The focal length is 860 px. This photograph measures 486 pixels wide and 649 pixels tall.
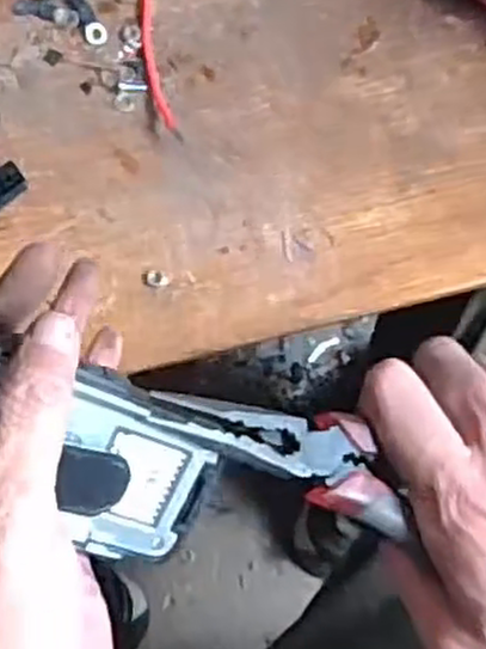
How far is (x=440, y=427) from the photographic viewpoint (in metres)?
0.299

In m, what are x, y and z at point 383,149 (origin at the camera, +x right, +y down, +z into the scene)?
(0.064, -0.080, 0.396)

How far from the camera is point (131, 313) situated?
37.5 centimetres

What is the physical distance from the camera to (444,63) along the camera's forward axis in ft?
1.331

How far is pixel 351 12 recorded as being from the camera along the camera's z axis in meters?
0.411

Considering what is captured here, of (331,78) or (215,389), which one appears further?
(215,389)

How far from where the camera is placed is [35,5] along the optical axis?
1.293 feet

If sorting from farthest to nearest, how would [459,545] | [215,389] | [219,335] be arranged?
[215,389], [219,335], [459,545]

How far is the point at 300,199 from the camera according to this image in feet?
1.279

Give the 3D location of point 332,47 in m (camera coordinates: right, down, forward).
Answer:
(0.043, -0.132, 0.407)

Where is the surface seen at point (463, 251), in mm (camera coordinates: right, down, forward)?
(97, -33, 390)

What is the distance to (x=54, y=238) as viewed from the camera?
0.379 meters

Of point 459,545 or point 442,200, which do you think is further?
point 442,200

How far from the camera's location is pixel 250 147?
0.393m

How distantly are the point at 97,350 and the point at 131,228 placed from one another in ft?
0.271

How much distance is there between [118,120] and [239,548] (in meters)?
0.727

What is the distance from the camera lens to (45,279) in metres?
0.271

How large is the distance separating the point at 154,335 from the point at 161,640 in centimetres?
72.2

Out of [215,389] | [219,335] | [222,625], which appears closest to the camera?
[219,335]

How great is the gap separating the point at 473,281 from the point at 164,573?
734 mm

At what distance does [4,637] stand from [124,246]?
0.194m

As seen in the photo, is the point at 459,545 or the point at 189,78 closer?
the point at 459,545

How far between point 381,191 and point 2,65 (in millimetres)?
187
